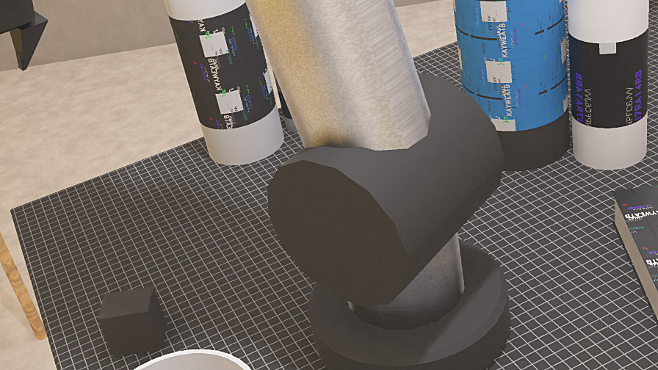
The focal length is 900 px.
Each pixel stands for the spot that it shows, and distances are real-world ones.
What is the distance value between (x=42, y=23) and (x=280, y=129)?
24.0cm

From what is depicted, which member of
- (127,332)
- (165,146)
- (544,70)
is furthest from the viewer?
(165,146)

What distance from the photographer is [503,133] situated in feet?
2.457

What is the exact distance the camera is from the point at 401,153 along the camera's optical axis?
1.684ft

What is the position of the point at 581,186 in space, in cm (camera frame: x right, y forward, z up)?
(20.5, 73.2, -0.1)

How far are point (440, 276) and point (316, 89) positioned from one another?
14.9cm

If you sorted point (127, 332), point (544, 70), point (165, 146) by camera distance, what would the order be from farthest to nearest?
point (165, 146) > point (544, 70) > point (127, 332)

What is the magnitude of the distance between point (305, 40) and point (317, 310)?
0.204 metres

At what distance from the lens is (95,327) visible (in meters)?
0.692

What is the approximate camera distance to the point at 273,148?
865 millimetres

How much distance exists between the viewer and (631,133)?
726 millimetres

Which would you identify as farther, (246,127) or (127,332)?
(246,127)

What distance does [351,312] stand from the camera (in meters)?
0.600

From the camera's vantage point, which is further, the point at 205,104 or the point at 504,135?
the point at 205,104

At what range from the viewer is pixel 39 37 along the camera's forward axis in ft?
2.752

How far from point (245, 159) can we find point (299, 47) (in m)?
0.375

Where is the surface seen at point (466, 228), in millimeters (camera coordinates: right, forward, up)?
(109, 712, -35)

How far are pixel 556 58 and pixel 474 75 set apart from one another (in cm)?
6.6

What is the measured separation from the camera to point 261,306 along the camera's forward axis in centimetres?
67.7

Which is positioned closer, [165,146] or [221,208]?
[221,208]

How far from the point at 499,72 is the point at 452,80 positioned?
0.683ft

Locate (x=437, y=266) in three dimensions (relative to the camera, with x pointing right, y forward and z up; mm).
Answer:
(67, 559, -51)

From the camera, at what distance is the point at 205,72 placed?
0.807 m
